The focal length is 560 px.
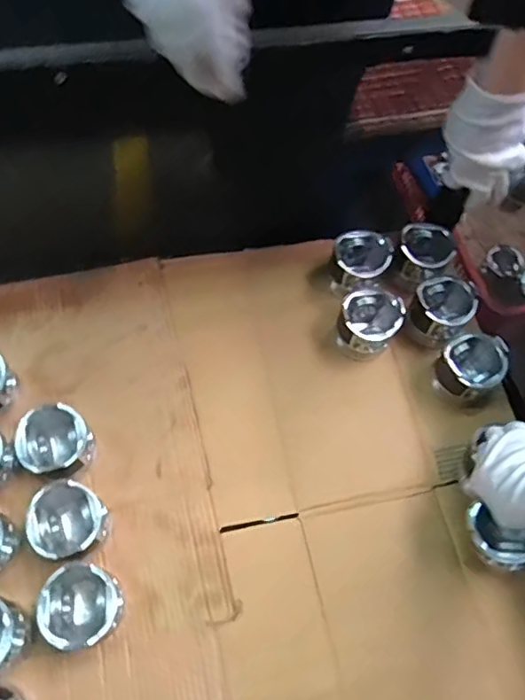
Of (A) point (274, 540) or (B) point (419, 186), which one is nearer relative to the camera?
(A) point (274, 540)

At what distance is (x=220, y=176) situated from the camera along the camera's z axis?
1295 mm

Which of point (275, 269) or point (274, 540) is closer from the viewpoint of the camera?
point (274, 540)

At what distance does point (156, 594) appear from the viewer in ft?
2.208

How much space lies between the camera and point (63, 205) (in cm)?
139.5

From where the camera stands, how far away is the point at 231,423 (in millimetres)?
764

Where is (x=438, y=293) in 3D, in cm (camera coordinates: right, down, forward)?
(25.2, -8.0, 80.1)

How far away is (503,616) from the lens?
0.681 meters

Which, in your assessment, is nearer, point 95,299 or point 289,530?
point 289,530

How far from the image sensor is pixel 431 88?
2.741 feet

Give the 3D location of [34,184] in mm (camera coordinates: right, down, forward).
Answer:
(-560, -406, 1376)

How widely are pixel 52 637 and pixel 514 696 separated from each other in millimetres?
525

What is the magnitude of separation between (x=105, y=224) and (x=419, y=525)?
42.13 inches

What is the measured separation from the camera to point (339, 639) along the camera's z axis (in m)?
0.670

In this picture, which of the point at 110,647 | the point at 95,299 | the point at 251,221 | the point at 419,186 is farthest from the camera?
the point at 251,221

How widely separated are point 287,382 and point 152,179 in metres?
0.778

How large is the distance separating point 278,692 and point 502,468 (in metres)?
0.361

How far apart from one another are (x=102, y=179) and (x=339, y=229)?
602mm

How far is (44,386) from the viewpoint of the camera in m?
0.779

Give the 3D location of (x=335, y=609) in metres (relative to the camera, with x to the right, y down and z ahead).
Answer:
(0.089, 0.315, 0.680)

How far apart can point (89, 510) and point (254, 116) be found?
0.871m

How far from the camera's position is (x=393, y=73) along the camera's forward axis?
830mm

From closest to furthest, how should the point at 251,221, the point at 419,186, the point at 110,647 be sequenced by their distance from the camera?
the point at 110,647 → the point at 419,186 → the point at 251,221
